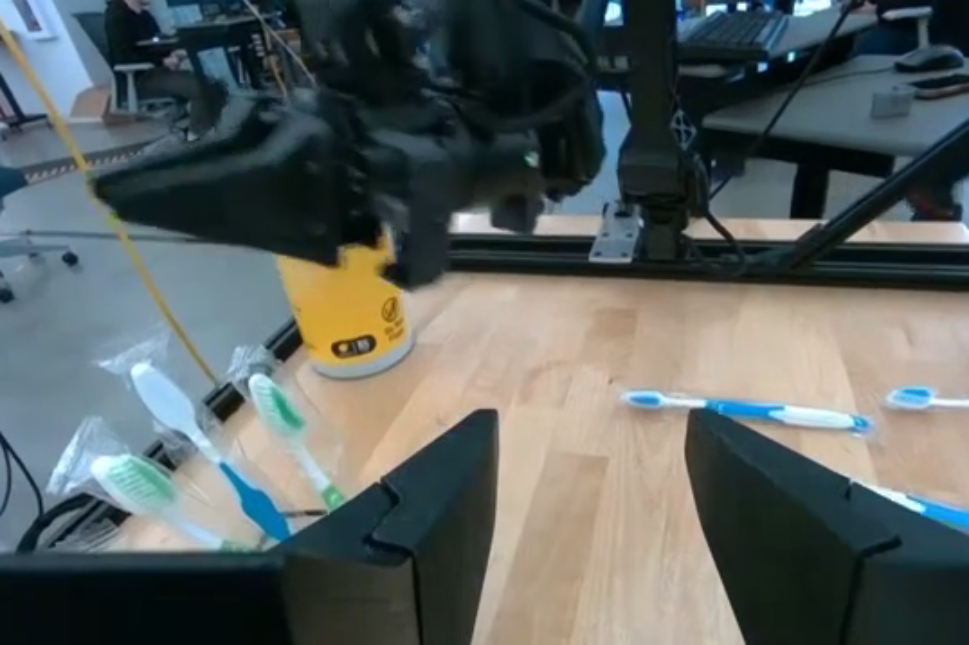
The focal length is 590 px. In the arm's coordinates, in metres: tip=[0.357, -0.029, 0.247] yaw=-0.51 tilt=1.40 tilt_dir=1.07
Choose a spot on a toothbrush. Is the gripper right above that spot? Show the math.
Toothbrush: pixel (168, 404)
Spot straight below the gripper: below the image
Gap right in the image ≈ -0.164 m
Gap up in the image ≈ 0.103 m
Image right, in the arm's axes = (cos(yaw), sin(yaw)) = (cos(-0.51), sin(-0.51)) = (0.873, -0.488)
Image up, in the arm's axes = (-sin(yaw), cos(yaw)) = (0.488, 0.873)
Move = gap right × image right + gap up × image up = -0.164 × (0.873, -0.488) + 0.103 × (0.488, 0.873) = (-0.093, 0.170) m
Target = tip + move = (0.357, -0.029) + (-0.093, 0.170) = (0.264, 0.141) m
Length of the move = √((-0.093)² + 0.170²) = 0.194 m
Lined up (within 0.02 m)? 0.194 ≥ 0.02, so no
